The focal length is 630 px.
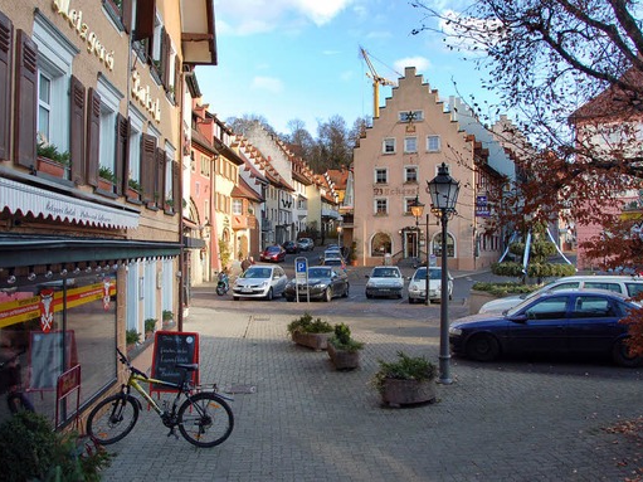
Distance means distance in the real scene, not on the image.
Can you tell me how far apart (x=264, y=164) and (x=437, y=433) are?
209 feet

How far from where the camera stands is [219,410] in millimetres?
7010

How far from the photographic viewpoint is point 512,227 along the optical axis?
7.13 metres

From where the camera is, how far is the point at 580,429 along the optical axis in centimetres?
759

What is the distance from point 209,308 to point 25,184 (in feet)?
66.9

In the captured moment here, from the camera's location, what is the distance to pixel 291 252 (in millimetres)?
70597

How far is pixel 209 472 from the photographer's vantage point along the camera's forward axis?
6.26 meters

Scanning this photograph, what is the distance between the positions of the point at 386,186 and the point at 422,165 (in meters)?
3.56

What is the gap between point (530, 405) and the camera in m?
9.06

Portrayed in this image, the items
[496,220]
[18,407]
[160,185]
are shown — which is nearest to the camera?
[18,407]

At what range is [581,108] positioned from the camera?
23.2ft

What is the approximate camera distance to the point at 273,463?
21.6 feet

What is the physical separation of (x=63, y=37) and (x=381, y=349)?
1005 centimetres

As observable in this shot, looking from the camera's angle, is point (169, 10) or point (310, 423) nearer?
point (310, 423)

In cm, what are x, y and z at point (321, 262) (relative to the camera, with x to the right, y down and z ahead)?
(0, 174, 5141)

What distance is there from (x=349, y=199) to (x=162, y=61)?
52629 mm

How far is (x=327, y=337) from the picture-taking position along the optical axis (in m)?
14.4

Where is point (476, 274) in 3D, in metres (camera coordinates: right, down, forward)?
(11.82, 2.60, 48.39)

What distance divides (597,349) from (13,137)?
10774 mm

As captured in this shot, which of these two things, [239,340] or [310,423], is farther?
[239,340]

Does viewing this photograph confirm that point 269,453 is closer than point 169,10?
Yes

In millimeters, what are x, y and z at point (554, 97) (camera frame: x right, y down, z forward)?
(2606, -1606, 7098)

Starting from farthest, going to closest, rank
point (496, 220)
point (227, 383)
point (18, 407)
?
point (227, 383) > point (496, 220) > point (18, 407)
